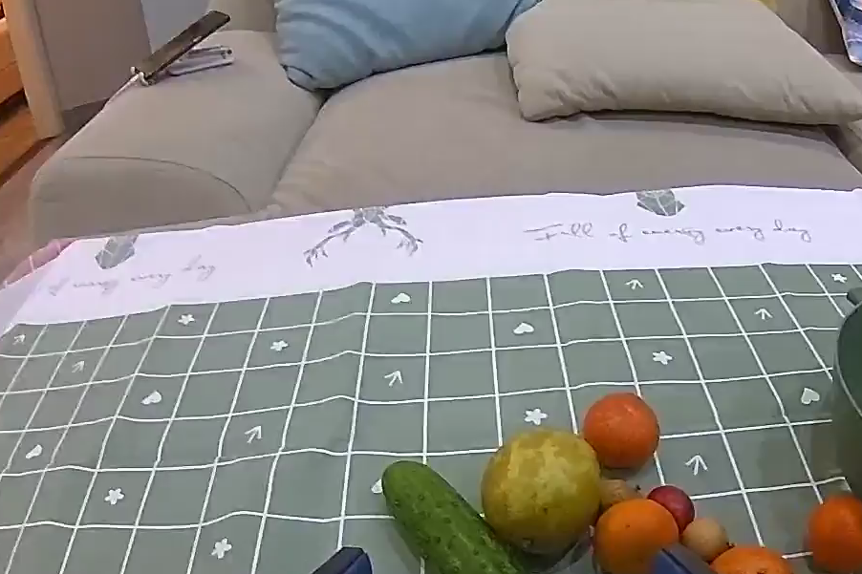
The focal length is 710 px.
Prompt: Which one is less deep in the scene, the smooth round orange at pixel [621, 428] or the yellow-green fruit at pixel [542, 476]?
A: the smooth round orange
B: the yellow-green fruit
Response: B: the yellow-green fruit

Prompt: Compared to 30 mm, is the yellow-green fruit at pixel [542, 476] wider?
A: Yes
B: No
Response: A: Yes

